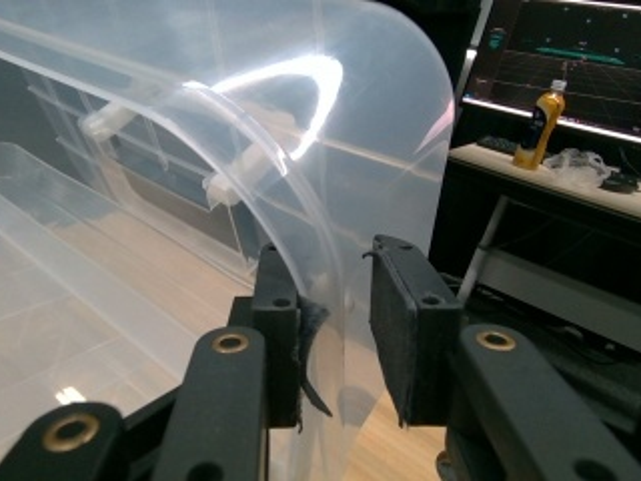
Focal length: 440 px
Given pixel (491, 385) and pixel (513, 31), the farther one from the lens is pixel (513, 31).
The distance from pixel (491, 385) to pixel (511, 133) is 159 centimeters.
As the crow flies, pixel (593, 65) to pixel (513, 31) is 24 centimeters.
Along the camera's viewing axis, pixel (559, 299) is 151 centimeters out.
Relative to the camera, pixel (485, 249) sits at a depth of 157 centimeters.
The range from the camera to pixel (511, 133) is 148 centimeters.
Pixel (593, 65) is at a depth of 124 centimeters.
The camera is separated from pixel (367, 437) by 37 centimeters.
